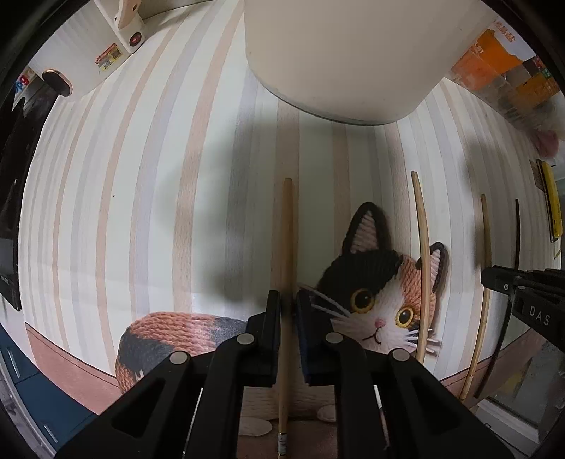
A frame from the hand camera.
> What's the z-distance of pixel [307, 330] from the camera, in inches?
About 3.2 in.
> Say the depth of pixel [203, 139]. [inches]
The depth is 5.2 in.
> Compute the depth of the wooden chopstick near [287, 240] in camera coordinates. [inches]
That's 5.2 in.
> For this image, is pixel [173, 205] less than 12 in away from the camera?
yes
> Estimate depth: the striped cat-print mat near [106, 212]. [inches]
5.0 in.
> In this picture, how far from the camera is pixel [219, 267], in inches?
Depth: 5.1 in.
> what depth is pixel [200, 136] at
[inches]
Pixel [200, 136] sits about 5.2 in away.
